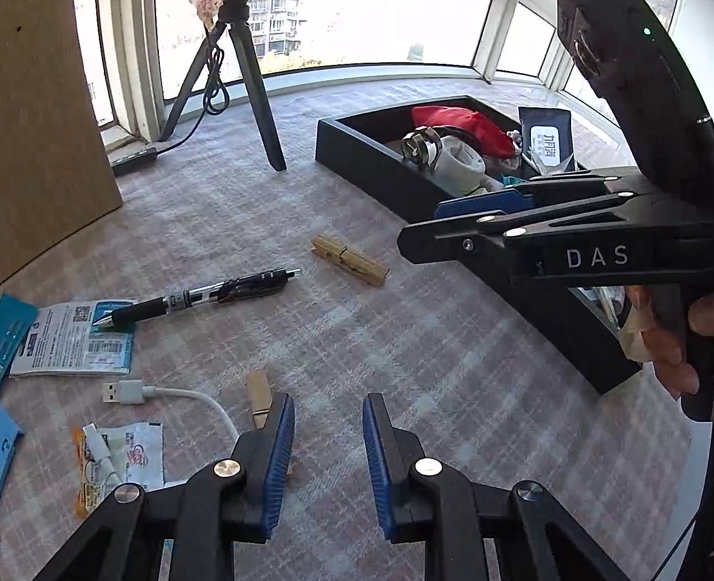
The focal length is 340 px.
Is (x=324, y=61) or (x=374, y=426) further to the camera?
(x=324, y=61)

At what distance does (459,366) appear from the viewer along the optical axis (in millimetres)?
206

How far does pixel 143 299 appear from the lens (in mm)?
194

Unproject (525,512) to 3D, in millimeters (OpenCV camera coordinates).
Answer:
(40, 49, 57)

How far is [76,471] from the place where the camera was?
11.7cm

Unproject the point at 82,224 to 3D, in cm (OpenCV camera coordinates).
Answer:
(-24.2, -6.5, 22.1)

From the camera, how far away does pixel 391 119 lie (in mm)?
353

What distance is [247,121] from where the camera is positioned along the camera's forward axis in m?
0.367

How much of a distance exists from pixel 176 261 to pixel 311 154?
186 mm

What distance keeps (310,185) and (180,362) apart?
0.194m

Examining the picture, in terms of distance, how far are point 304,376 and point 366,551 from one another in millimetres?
103

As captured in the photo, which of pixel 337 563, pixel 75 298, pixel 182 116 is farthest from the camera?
pixel 182 116

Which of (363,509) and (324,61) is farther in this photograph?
(324,61)

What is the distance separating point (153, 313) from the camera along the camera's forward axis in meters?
0.181

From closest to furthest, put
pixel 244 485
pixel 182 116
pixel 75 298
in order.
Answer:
pixel 244 485 < pixel 75 298 < pixel 182 116

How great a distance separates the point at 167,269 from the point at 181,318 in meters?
0.046

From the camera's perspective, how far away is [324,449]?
0.161 meters

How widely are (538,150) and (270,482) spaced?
45.2cm

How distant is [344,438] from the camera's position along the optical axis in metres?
0.166

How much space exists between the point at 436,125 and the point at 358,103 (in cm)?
17.4

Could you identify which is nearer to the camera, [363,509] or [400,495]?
[400,495]

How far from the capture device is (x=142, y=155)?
0.896ft

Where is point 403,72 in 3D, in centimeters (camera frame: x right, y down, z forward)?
(10.2, -44.4, 57.5)
